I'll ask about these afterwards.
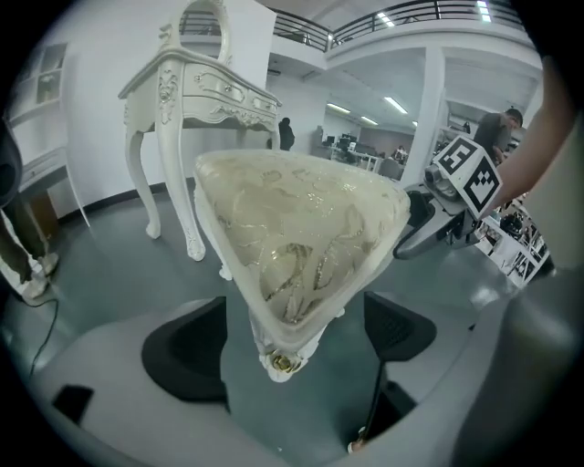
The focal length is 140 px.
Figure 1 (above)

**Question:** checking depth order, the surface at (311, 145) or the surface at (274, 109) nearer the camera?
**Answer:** the surface at (274, 109)

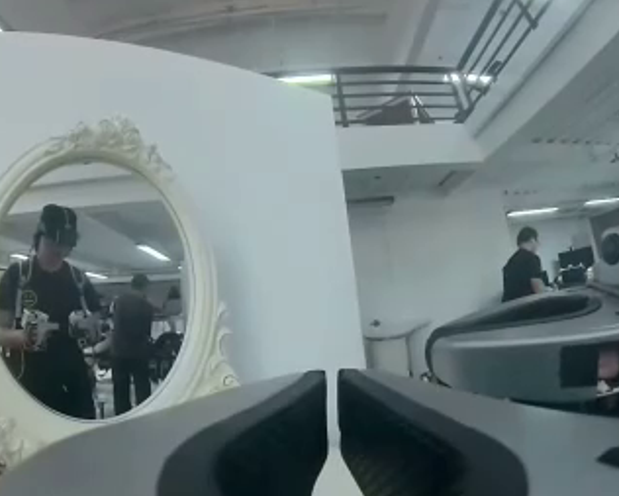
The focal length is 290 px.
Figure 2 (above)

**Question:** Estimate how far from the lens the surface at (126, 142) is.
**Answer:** 23.8 in

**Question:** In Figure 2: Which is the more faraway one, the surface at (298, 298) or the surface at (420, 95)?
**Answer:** the surface at (420, 95)

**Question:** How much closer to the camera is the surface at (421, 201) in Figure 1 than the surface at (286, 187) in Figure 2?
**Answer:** 33.2 in

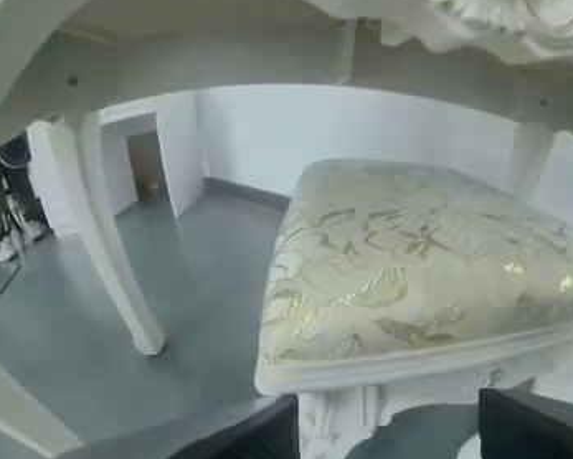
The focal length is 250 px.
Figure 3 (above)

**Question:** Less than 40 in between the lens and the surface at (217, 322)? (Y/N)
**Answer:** Y

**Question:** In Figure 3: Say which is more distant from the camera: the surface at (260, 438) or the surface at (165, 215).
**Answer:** the surface at (165, 215)

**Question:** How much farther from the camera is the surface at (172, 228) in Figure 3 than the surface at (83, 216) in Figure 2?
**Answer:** 32.4 in

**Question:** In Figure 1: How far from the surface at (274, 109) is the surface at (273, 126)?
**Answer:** 4.7 in

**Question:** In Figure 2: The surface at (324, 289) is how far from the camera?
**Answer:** 38.2 in

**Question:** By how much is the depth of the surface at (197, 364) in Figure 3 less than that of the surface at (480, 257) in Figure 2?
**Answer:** 127.3 in

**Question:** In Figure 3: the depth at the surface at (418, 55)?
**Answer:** 13.5 in

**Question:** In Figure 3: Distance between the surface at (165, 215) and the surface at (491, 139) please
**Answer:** 68.9 in

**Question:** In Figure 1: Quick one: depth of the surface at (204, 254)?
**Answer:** 21.4 in

